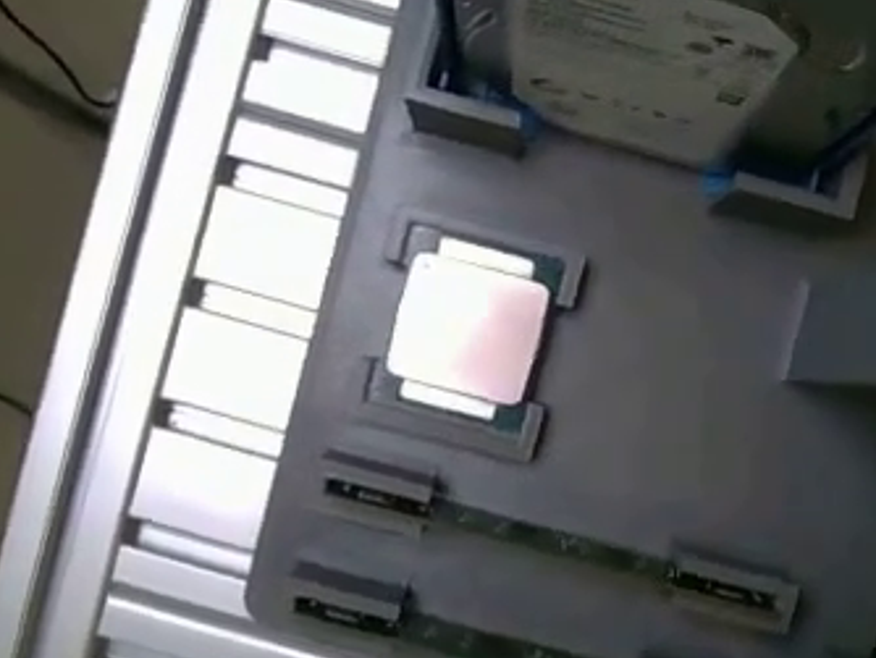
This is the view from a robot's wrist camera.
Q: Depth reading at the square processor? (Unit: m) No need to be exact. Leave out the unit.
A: 0.30
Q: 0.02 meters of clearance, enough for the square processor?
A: no
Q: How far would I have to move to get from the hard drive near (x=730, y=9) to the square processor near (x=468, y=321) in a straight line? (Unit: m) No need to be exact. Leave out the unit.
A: 0.13
